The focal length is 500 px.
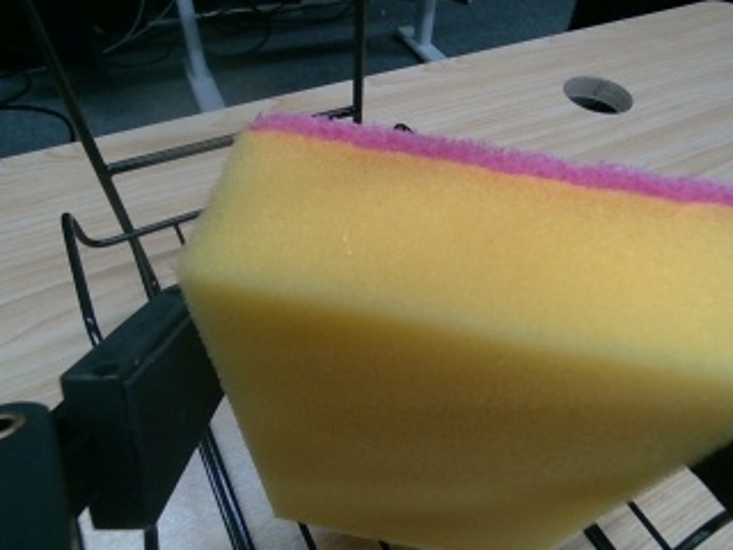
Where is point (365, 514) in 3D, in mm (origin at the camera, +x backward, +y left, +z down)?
(-99, 0, 48)

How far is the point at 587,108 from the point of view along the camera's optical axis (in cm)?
34.5

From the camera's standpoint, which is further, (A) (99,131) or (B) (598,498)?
(A) (99,131)

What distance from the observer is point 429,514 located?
91 mm

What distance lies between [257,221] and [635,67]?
434mm

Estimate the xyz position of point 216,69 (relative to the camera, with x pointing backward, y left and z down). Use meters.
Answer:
(-1.592, 0.479, -0.655)

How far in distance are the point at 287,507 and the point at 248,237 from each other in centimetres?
8.1

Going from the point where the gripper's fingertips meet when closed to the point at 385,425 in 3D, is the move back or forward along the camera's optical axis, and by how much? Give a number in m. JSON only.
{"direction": "back", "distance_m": 0.050}

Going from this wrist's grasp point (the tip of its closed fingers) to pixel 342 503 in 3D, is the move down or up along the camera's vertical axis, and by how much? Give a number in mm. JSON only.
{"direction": "down", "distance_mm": 36}

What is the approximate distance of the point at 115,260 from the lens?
239 mm

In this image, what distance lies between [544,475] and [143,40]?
1.94 meters

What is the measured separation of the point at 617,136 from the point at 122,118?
4.594 feet

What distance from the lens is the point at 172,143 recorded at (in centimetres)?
29.8

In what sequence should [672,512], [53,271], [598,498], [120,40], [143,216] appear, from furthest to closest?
[120,40], [143,216], [53,271], [672,512], [598,498]

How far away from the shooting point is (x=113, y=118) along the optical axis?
1385 millimetres

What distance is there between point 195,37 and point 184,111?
20.0 centimetres

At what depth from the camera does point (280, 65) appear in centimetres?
163.5

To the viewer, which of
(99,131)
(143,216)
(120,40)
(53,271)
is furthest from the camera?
(120,40)

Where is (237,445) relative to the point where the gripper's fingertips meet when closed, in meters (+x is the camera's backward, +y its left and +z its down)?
(-0.073, 0.060, 0.056)

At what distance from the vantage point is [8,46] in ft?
4.91

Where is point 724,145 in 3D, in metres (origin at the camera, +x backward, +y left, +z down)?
(-0.323, -0.238, -0.086)

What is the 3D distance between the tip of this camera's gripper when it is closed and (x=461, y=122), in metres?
0.24

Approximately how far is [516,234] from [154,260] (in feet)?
0.74

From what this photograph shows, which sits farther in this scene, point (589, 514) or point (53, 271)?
point (53, 271)

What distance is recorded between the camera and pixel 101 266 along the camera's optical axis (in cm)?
23.6

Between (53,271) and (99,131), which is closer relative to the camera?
(53,271)

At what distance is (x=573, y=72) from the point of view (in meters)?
0.37
